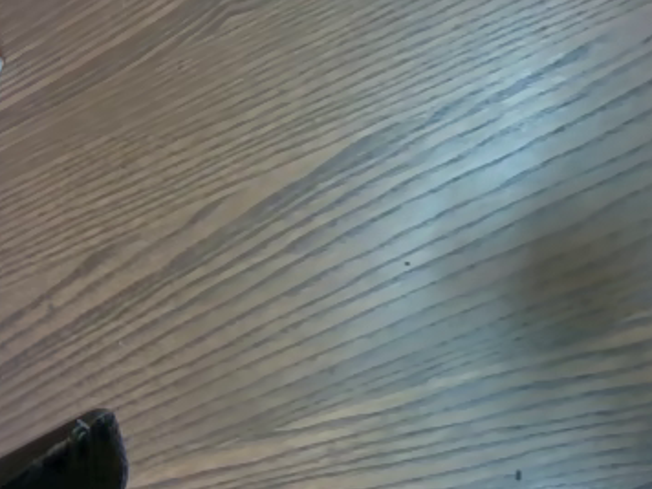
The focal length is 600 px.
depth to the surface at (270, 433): 31.2 cm.
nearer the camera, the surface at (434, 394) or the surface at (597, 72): The surface at (597, 72).
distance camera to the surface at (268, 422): 31.2 cm.
